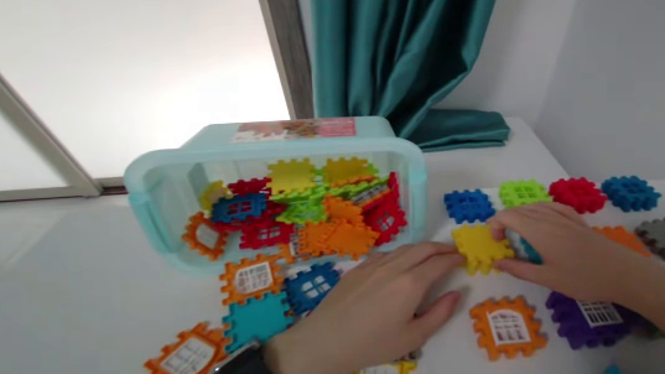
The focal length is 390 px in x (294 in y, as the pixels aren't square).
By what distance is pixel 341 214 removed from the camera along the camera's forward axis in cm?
44.5

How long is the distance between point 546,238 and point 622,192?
0.21 metres

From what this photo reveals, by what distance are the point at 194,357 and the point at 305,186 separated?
20.3 cm

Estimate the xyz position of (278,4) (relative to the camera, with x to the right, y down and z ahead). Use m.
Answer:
(-0.125, -0.530, 0.808)

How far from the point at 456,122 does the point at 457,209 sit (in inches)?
25.32

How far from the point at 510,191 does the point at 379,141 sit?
0.21 meters

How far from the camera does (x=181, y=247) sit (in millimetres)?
418

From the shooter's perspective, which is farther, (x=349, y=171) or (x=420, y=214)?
(x=349, y=171)

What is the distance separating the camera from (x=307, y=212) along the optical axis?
0.49 meters

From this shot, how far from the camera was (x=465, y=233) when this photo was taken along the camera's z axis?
0.39m

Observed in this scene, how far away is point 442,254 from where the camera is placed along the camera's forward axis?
354 millimetres

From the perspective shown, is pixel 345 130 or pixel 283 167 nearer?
pixel 345 130

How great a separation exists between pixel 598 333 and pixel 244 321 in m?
0.29

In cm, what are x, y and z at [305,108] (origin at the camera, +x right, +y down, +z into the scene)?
(-7.0, -27.9, 105.3)

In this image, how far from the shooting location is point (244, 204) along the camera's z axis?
46.2 cm

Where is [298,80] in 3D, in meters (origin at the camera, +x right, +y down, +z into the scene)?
(-0.088, -0.360, 0.982)

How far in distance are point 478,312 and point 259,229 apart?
24.3 cm

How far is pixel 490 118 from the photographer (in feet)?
3.23

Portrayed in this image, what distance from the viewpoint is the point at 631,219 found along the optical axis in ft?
1.32

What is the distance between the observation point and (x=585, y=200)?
16.58 inches
